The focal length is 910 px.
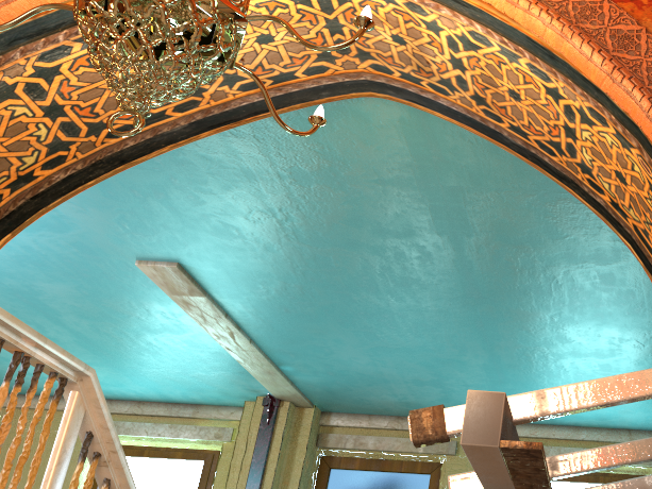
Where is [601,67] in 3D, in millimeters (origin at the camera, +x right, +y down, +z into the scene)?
(1071, -735, 3632)

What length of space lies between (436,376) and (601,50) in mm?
6481

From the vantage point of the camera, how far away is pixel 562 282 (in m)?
7.14

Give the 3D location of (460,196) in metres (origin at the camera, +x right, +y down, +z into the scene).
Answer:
(0.87, -0.34, 6.26)

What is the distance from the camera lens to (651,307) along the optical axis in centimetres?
724

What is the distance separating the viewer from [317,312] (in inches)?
340

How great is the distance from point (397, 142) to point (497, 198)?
32.4 inches

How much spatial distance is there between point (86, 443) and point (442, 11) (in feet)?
12.7

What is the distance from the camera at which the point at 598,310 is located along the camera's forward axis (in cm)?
750

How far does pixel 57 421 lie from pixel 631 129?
10295 mm

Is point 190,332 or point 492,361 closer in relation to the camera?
point 492,361

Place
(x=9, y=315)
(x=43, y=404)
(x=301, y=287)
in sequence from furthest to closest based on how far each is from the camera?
(x=301, y=287) > (x=43, y=404) > (x=9, y=315)

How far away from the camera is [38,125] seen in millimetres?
5072

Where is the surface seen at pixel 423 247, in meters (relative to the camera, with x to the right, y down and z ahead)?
(0.71, 0.01, 7.05)

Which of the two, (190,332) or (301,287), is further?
(190,332)

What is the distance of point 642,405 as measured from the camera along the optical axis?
376 inches

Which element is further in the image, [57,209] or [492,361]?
[492,361]

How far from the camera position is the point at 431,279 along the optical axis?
7548 millimetres

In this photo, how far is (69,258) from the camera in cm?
850

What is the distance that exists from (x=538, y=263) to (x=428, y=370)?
300cm

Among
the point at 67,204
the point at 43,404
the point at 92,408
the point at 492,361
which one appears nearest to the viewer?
the point at 43,404

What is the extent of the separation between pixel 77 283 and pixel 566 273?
4372mm

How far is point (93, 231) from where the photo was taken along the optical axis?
7.91 m
